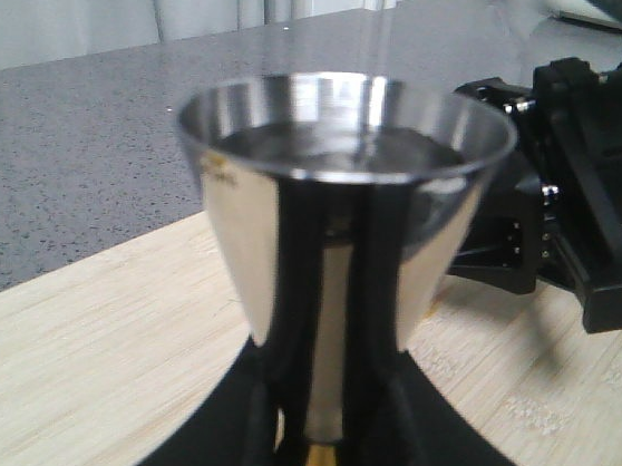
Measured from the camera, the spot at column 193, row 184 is 36.2 cm away.
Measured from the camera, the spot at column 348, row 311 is 7.6 cm away.
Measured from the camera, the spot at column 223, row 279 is 25.9 cm away.
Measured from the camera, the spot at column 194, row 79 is 52.2 cm away.
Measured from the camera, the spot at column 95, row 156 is 38.4 cm away.
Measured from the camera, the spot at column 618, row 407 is 21.1 cm away.
